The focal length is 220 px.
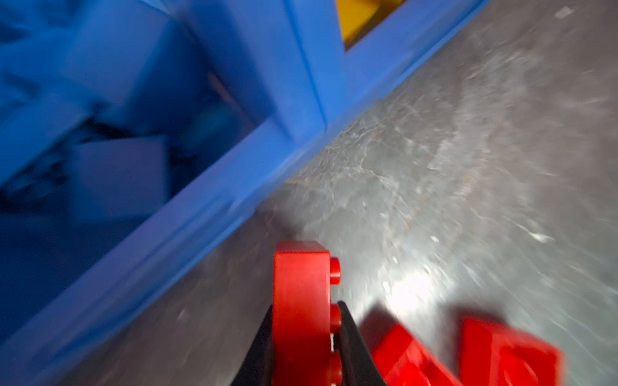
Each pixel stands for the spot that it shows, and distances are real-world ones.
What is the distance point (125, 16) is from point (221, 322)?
135 mm

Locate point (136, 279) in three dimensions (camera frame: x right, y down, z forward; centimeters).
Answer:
(-5.3, 2.6, 6.7)

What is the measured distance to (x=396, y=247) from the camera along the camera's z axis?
0.125m

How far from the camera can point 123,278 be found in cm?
6.6

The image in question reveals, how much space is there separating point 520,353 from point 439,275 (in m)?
0.043

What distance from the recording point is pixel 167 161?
0.093 meters

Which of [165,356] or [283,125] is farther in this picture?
[165,356]

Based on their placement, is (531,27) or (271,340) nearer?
(271,340)

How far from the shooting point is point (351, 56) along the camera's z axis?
74 mm

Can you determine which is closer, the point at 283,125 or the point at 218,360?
the point at 283,125

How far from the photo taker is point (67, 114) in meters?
0.090

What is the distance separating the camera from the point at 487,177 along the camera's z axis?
0.427 feet

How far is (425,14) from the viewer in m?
0.077

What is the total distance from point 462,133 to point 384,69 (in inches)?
3.53

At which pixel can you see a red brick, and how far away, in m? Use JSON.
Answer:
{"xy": [301, 284], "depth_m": 0.070}

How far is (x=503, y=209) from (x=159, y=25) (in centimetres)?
19.1

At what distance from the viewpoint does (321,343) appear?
68 millimetres

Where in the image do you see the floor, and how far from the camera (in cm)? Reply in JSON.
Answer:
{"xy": [468, 150], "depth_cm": 13.1}

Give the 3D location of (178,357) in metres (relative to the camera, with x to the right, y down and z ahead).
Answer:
(-0.069, 0.084, 0.116)
